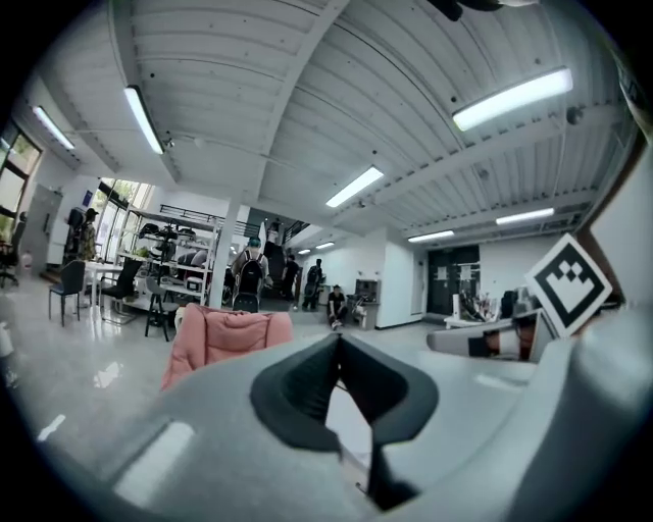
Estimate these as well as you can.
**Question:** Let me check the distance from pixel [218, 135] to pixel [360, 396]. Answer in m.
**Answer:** 2.712 meters

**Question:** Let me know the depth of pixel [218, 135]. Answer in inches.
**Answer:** 57.2 inches

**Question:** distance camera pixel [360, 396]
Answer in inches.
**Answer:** 3.1 inches

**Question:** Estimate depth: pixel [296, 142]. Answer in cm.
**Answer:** 169.1 centimeters

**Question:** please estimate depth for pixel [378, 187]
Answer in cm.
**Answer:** 248.3 centimeters

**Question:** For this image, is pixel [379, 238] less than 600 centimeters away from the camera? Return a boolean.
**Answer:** true

